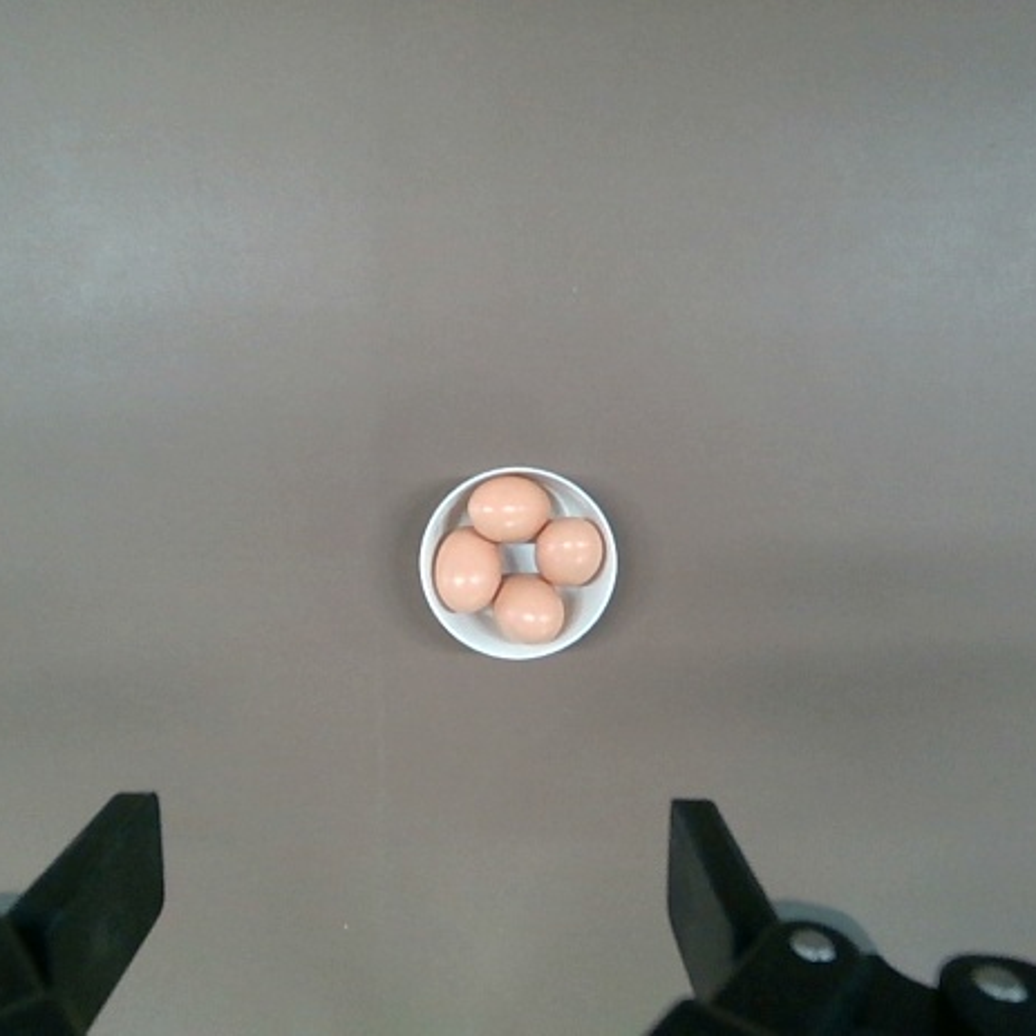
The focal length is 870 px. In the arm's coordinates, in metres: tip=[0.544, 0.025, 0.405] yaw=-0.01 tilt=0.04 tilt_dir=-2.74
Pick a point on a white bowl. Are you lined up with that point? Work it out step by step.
White bowl: pixel (587, 600)
Going straight down, the gripper lands at: (479, 522)
Gap right in the image ~ 0.066 m
Gap up in the image ~ -0.052 m
Image right, in the arm's axes = (cos(yaw), sin(yaw)) = (cos(-0.01), sin(-0.01)) = (1.000, -0.010)
Image up, in the arm's axes = (-sin(yaw), cos(yaw)) = (0.010, 1.000)
Move = gap right * image right + gap up * image up = 0.066 * (1.000, -0.010) + (-0.052) * (0.010, 1.000) = (0.065, -0.053) m
Goal = tip + move = (0.544, 0.025) + (0.065, -0.053) = (0.609, -0.028) m
Distance to move = sqrt(0.065**2 + (-0.053)**2) = 0.084 m
Lined up (within 0.02 m)? 0.084 >= 0.02, so no
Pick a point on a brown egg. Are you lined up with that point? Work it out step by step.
Brown egg: pixel (506, 504)
Going straight down, the gripper lands at: (479, 522)
Gap right in the image ~ 0.016 m
Gap up in the image ~ 0.010 m
Image right, in the arm's axes = (cos(yaw), sin(yaw)) = (cos(-0.01), sin(-0.01)) = (1.000, -0.010)
Image up, in the arm's axes = (-sin(yaw), cos(yaw)) = (0.010, 1.000)
Move = gap right * image right + gap up * image up = 0.016 * (1.000, -0.010) + 0.010 * (0.010, 1.000) = (0.016, 0.010) m
Goal = tip + move = (0.544, 0.025) + (0.016, 0.010) = (0.560, 0.035) m
Distance to move = sqrt(0.016**2 + 0.010**2) = 0.019 m
Lined up (within 0.02 m)? 0.019 < 0.02, so yes
